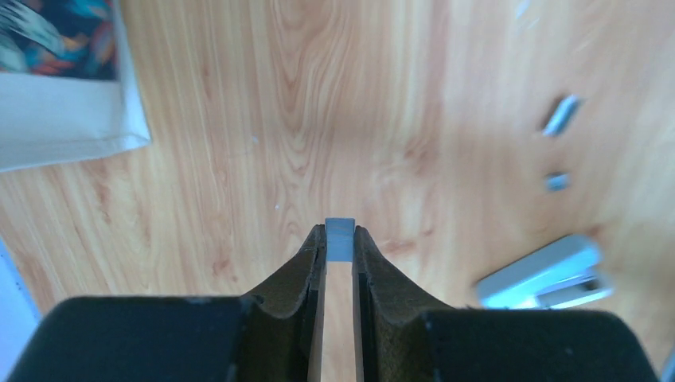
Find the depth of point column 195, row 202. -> 32.3 centimeters or so.
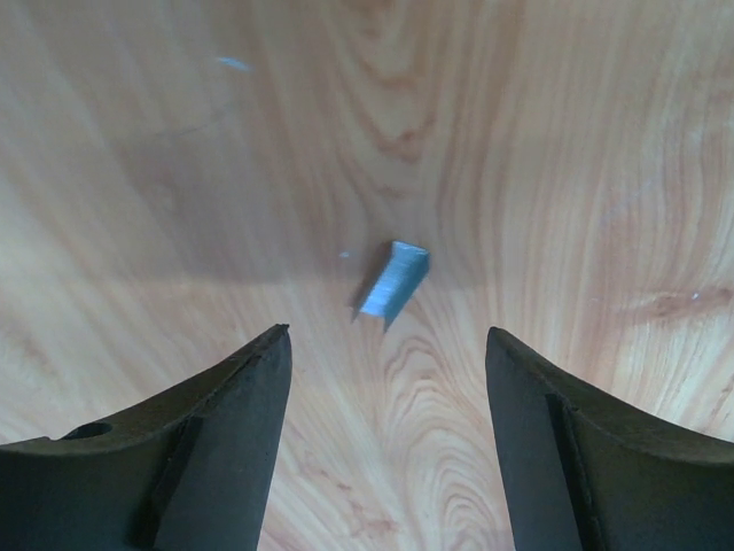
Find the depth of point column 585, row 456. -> 7.3 centimeters or so.
